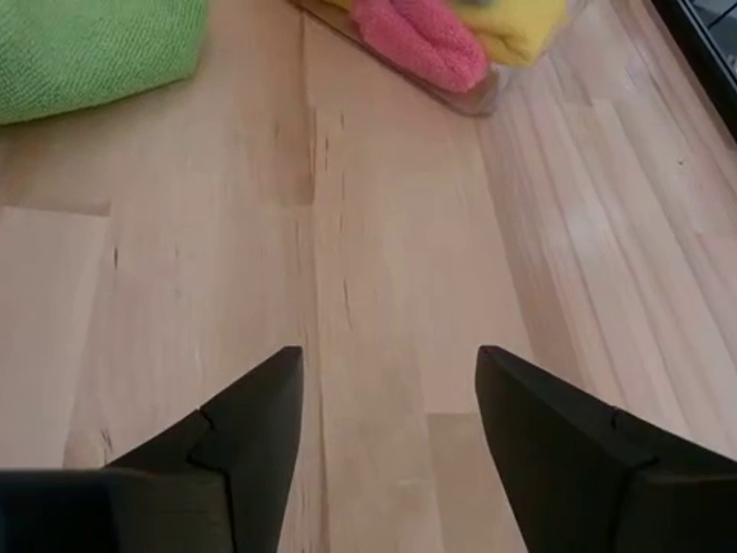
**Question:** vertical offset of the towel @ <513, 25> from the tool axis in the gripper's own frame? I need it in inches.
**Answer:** Move the gripper 3.7 inches up.

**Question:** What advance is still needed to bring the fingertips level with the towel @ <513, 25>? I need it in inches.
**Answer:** Estimated 9.5 inches.

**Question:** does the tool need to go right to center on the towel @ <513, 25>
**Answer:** yep

